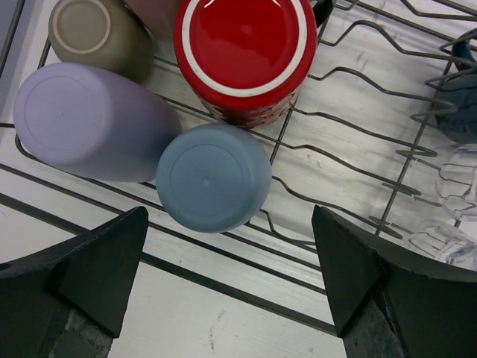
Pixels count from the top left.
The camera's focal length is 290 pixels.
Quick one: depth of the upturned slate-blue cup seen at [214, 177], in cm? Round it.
16 centimetres
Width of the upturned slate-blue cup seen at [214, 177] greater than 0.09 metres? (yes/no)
no
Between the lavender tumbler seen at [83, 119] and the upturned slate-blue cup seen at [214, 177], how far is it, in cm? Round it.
8 centimetres
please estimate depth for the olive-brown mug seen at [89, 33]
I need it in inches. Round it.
8 inches
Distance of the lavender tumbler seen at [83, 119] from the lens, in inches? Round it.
6 inches
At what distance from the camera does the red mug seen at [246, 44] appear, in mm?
161 millimetres
